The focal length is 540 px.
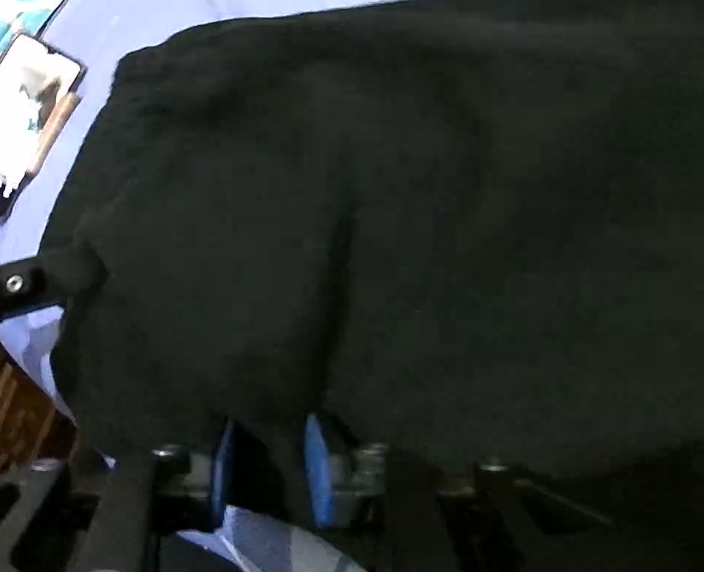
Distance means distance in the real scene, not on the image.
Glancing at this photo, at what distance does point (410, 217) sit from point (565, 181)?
47 mm

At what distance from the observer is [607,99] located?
13.6 centimetres

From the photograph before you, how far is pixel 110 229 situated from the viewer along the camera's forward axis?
8.12 inches

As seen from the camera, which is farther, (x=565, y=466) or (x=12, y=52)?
(x=12, y=52)

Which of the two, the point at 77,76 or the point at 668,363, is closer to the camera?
the point at 668,363

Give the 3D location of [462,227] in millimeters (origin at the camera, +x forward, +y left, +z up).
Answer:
(152, -31, 16)

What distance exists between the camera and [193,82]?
22.8 centimetres

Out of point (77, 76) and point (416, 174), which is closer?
point (416, 174)

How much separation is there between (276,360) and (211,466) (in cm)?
6.4

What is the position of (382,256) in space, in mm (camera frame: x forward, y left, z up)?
(162, -9, 9)

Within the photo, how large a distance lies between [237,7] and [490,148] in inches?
8.95

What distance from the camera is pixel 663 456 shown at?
0.350ft

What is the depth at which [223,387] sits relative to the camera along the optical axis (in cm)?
15.8

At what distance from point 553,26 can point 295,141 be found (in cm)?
9.8

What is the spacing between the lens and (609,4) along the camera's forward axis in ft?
0.474

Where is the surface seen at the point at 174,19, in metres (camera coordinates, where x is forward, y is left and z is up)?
(0.345, 0.120, 0.192)

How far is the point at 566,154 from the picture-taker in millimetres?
139

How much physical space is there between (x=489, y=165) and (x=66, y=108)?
0.393 m

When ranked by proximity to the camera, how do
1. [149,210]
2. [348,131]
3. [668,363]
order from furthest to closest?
1. [149,210]
2. [348,131]
3. [668,363]

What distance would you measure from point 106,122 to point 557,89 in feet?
0.723

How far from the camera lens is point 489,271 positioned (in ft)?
0.474

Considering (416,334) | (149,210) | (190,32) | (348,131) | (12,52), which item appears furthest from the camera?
(12,52)

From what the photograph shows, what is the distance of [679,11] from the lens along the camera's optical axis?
0.131 metres
